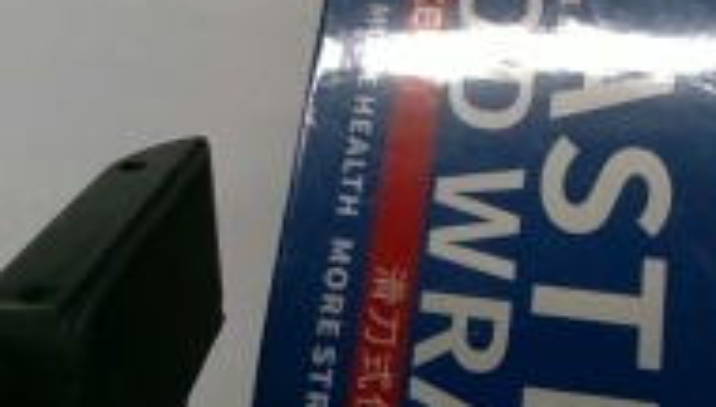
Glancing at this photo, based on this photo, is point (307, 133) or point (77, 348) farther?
point (307, 133)

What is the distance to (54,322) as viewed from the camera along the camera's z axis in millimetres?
66

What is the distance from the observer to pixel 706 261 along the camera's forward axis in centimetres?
8.4

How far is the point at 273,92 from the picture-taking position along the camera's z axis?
15.8 cm

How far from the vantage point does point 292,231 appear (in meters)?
0.092

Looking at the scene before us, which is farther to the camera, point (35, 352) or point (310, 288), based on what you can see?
point (310, 288)

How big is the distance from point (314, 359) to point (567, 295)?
0.090 ft

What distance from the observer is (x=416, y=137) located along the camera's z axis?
0.092 meters

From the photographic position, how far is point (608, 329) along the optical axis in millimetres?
85

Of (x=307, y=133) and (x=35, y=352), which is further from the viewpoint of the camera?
(x=307, y=133)

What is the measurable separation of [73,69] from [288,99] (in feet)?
0.143

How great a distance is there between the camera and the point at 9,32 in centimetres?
16.8

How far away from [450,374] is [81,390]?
36 mm

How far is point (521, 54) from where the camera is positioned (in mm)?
92

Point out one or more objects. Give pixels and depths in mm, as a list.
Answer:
- box (540, 145): 90 mm

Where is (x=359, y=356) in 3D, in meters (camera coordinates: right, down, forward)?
(0.000, 0.016, 0.088)

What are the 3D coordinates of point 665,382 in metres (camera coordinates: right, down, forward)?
(0.031, 0.018, 0.083)
